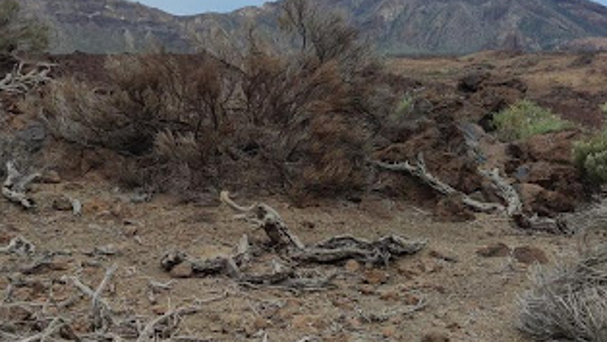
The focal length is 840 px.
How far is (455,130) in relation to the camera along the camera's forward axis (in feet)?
32.0

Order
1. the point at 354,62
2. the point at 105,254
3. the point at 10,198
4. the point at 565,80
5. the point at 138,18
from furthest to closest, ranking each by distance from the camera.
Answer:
the point at 138,18, the point at 565,80, the point at 354,62, the point at 10,198, the point at 105,254

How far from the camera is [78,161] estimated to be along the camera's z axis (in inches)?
302

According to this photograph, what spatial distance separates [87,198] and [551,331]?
3.93 m

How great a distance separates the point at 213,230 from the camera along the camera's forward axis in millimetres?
6287

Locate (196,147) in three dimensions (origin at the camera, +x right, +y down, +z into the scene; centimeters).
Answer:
(-92, -20, 715)

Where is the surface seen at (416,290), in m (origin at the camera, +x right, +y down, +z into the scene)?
(0.72, 0.76, 5.32)

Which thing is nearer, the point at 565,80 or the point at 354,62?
the point at 354,62

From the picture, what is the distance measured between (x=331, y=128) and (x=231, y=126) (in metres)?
0.90

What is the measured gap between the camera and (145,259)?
5.52 metres

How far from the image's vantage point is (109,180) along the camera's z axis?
7394 millimetres

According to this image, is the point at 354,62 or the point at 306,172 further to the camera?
the point at 354,62

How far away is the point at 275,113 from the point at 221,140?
631mm

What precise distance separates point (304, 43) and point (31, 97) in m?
3.08

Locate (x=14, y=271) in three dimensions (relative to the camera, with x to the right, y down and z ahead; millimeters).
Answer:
(-1744, 604, 5105)

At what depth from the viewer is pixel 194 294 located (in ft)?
16.0

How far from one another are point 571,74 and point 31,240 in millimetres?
27914

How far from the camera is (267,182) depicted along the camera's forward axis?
292 inches

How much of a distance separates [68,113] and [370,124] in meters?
3.04

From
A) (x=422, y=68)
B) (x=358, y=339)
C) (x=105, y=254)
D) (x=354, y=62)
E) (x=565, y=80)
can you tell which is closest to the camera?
(x=358, y=339)

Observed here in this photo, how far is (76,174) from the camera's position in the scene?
24.6ft

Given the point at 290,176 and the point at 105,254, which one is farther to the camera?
the point at 290,176

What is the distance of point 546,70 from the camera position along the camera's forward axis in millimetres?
33095
